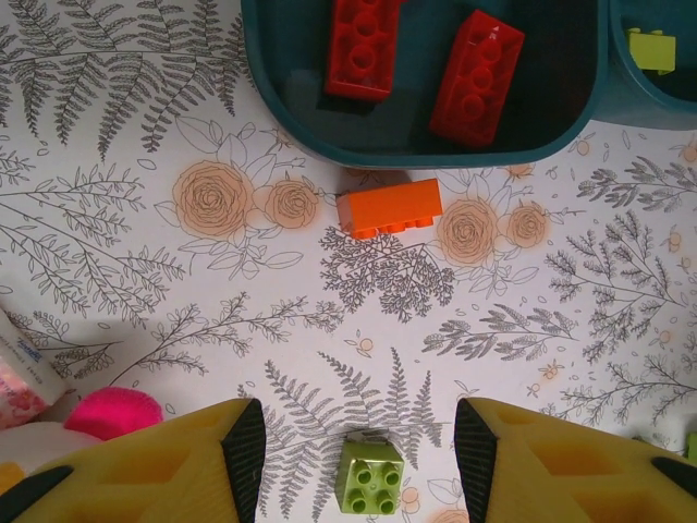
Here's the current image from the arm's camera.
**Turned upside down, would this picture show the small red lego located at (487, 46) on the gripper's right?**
No

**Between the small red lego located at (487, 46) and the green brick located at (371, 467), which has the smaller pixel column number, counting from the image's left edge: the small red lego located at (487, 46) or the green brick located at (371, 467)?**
The green brick

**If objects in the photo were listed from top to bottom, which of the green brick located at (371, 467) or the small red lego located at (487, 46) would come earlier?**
The small red lego

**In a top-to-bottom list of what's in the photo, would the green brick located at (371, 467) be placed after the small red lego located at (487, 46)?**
Yes

